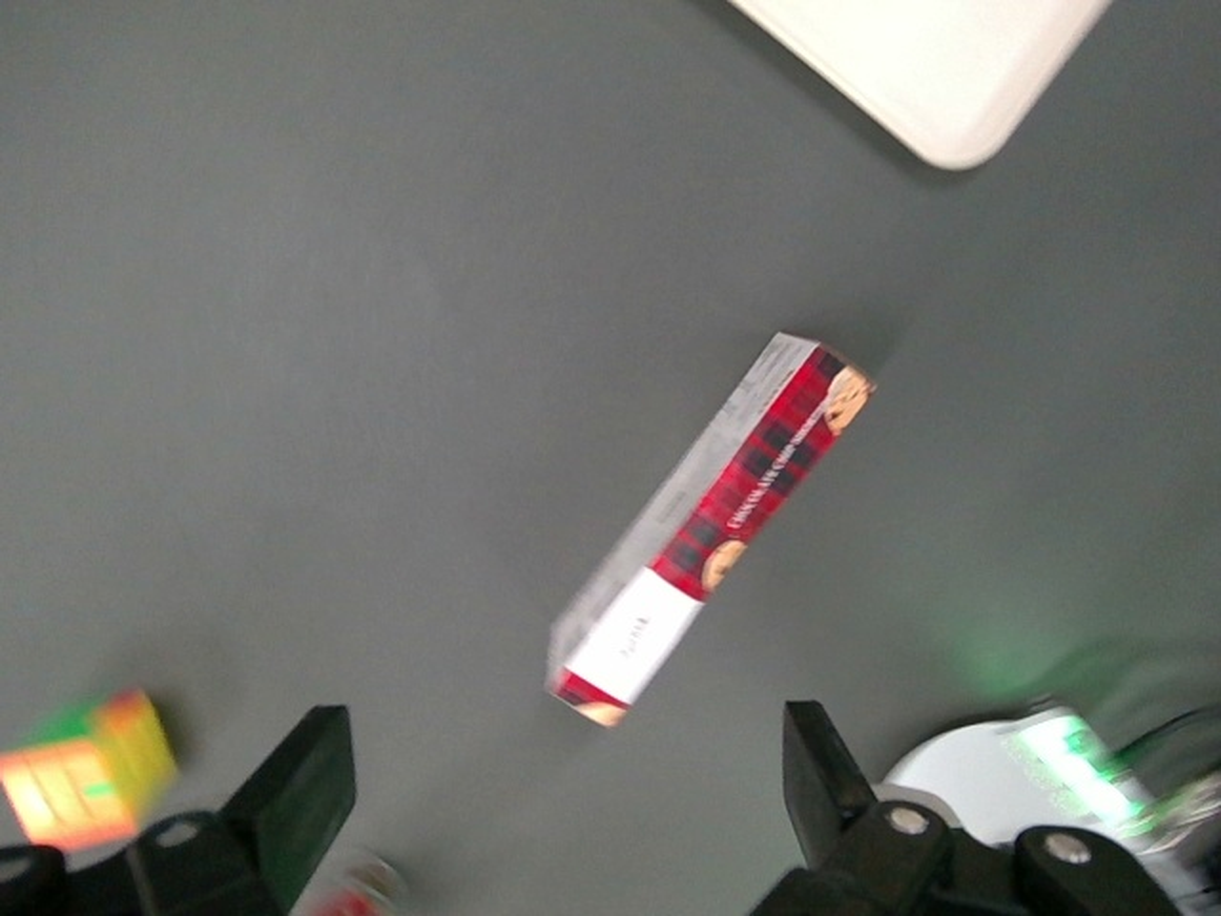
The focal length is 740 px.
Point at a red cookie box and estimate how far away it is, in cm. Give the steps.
Pixel: (714, 523)
Edge pixels: (565, 703), (832, 353)
Size in pixels = √((832 - 565)² + (703 - 353)²) = 440 px
Real size ≈ 23.2 cm
Depth = focal length × real size / size in pixels = 740 × 23.2 / 440 = 39.0 cm
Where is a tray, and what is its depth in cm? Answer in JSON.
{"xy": [935, 65], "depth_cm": 41.1}
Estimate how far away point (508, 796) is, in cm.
51.0
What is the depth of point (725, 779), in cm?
52.0
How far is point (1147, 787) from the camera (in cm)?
54.7
